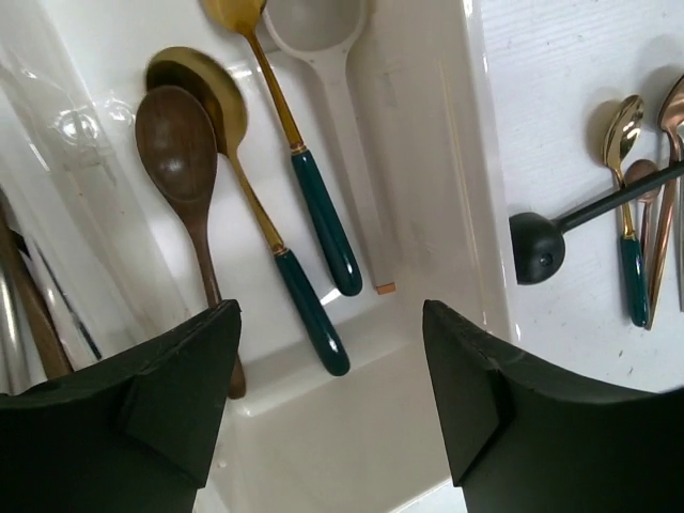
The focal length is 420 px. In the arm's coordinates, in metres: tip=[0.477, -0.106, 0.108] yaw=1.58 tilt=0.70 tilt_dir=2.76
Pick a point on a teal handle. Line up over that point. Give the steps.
Teal handle: pixel (343, 266)
Where the gripper would land: (291, 260)
Offset right in the picture ≈ 0.028 m
Offset up in the picture ≈ -0.005 m
Picture right, in the arm's axes = (cos(yaw), sin(yaw)) = (cos(1.58), sin(1.58)) = (-0.009, 1.000)
Picture up, in the arm's axes = (-sin(yaw), cos(yaw)) = (-1.000, -0.009)
Move = offset right · picture right + offset up · picture up = 0.028 · (-0.009, 1.000) + (-0.005) · (-1.000, -0.009) = (0.005, 0.028) m
Goal = tip + move = (0.477, -0.106) + (0.005, 0.028) = (0.482, -0.078) m
Length of the move = √(0.005² + 0.028²) = 0.028 m
Lined up before the move (within 0.02 m)? 0.028 ≥ 0.02, so no
